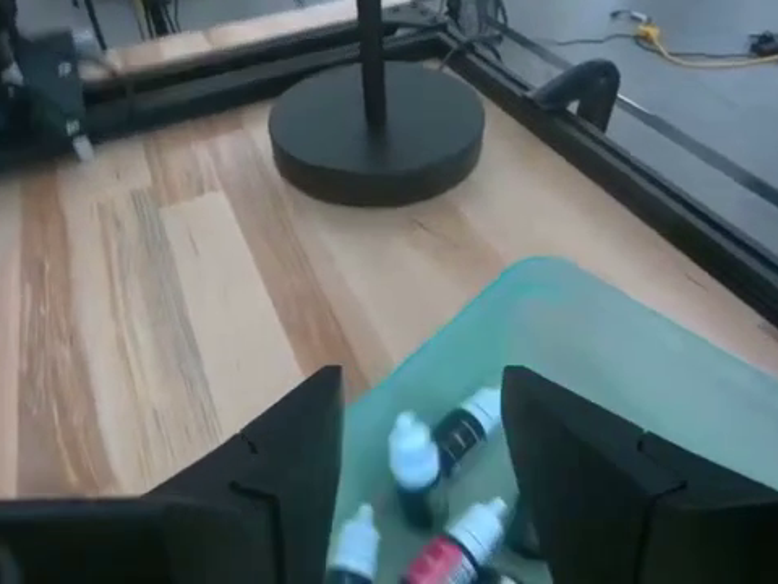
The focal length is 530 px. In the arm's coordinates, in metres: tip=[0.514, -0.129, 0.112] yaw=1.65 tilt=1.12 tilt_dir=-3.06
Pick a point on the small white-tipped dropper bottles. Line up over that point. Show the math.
Small white-tipped dropper bottles: pixel (414, 458)
Where the gripper would land: (409, 556)
Gap right in the picture ≈ 0.002 m
Gap up in the picture ≈ 0.023 m
Picture right, in the arm's axes = (cos(yaw), sin(yaw)) = (cos(1.65), sin(1.65)) = (-0.079, 0.997)
Picture up, in the arm's axes = (-sin(yaw), cos(yaw)) = (-0.997, -0.079)
Move = gap right × picture right + gap up × picture up = 0.002 × (-0.079, 0.997) + 0.023 × (-0.997, -0.079) = (-0.023, 0.000) m
New position = tip + move = (0.514, -0.129) + (-0.023, 0.000) = (0.491, -0.129) m
Length of the move = √((-0.023)² + 0.000²) = 0.023 m
Lined up before moving (within 0.02 m)? 0.023 ≥ 0.02, so no
